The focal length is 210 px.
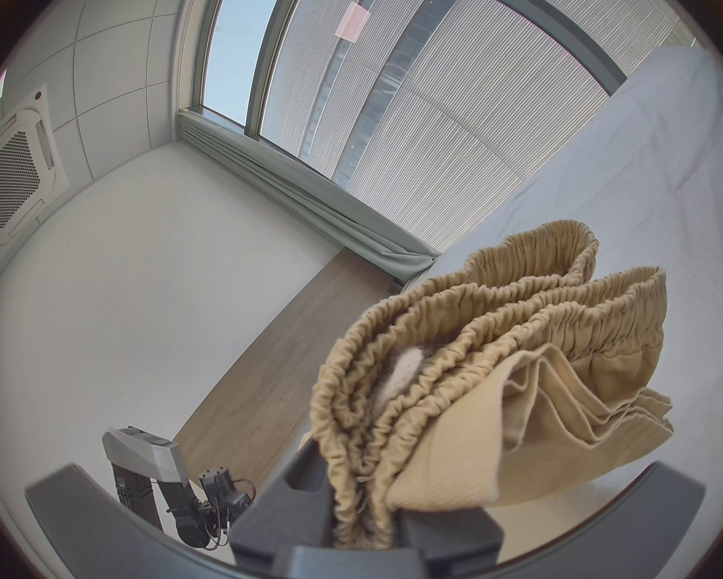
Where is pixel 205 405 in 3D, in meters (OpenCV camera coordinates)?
(-0.644, 0.466, 0.677)

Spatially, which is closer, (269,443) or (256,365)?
(269,443)

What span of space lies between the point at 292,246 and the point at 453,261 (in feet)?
3.08

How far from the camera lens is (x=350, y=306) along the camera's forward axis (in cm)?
118.8

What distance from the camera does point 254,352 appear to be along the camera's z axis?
0.87 meters

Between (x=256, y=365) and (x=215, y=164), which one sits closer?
(x=256, y=365)

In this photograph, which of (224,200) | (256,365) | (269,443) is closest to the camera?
(269,443)

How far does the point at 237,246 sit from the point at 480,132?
1.40m

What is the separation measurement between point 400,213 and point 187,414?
4.751 feet

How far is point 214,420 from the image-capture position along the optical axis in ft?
2.16

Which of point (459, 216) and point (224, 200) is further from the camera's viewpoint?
point (224, 200)

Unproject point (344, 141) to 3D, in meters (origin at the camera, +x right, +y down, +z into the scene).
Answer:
(-0.097, -0.853, 1.090)

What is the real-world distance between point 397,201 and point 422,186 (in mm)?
174

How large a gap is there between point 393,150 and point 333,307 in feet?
2.96

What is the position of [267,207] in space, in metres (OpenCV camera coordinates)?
(-0.655, -0.580, 1.373)

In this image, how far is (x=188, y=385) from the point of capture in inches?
27.15

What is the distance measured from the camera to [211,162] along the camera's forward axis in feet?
4.47

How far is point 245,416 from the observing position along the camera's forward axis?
2.344 ft

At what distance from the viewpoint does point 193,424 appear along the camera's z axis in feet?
2.03

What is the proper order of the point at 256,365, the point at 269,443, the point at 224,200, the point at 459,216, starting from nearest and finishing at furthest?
the point at 269,443
the point at 256,365
the point at 459,216
the point at 224,200

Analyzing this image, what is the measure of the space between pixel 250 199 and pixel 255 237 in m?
0.36

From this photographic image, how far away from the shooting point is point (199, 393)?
0.69m

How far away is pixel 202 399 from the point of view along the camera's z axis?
2.253 feet
